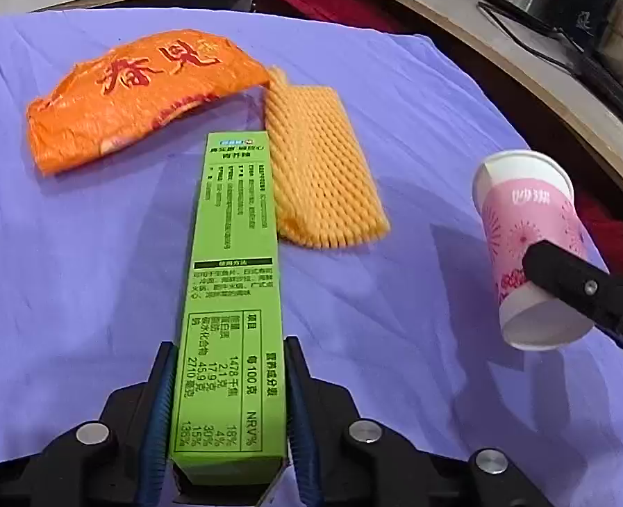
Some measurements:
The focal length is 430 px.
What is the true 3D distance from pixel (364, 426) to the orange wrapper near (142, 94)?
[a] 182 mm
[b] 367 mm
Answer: [a] 182 mm
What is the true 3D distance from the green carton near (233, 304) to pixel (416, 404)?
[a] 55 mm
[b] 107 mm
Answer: [b] 107 mm
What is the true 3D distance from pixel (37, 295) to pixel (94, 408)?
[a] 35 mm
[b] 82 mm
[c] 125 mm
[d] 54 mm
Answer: [d] 54 mm
